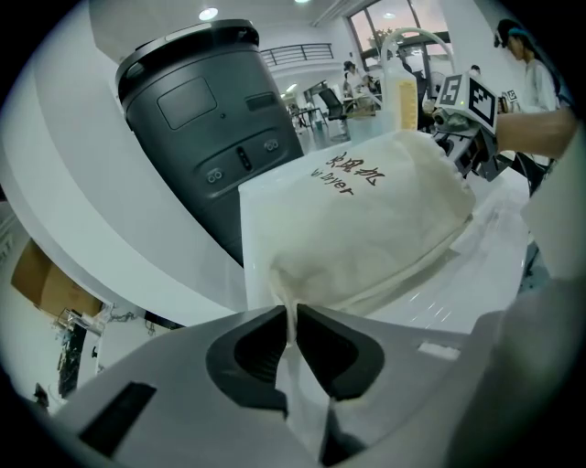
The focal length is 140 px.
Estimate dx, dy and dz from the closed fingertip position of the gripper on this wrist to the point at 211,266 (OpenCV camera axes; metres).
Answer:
(-0.266, 0.044, 0.290)

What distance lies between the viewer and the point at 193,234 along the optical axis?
0.366 m

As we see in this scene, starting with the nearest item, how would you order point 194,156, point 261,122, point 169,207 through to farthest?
point 169,207
point 194,156
point 261,122

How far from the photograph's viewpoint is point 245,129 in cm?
37.5

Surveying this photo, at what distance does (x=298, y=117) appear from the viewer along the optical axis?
362.4 centimetres

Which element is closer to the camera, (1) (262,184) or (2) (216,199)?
(1) (262,184)

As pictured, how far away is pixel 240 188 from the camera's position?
0.342 metres

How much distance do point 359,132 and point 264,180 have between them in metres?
0.272

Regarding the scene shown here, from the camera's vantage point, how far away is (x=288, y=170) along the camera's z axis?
13.44 inches

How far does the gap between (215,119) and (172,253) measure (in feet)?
1.315

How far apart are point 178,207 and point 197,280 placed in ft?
0.717

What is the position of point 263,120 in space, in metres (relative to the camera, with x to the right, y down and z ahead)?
(-0.102, -0.399, 0.389)

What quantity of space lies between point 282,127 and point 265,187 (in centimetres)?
31.5

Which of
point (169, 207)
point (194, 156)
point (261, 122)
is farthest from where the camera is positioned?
point (261, 122)

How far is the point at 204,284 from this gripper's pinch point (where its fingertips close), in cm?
35.2

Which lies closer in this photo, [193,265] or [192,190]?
[193,265]

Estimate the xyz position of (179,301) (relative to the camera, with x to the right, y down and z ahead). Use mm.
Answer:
(-312, 179, 295)

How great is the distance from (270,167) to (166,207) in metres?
0.370

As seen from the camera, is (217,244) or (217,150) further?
(217,244)

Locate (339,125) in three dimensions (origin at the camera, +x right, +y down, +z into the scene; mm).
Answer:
(1093, -2621, 2683)

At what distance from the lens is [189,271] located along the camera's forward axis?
0.301 metres

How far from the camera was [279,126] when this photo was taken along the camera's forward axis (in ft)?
1.422

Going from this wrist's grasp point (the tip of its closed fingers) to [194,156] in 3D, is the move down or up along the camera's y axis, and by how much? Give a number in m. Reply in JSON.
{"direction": "up", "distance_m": 0.299}

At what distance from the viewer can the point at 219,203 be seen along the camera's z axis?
455 millimetres

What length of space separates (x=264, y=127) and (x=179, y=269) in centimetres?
50.4

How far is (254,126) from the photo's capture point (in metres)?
0.384
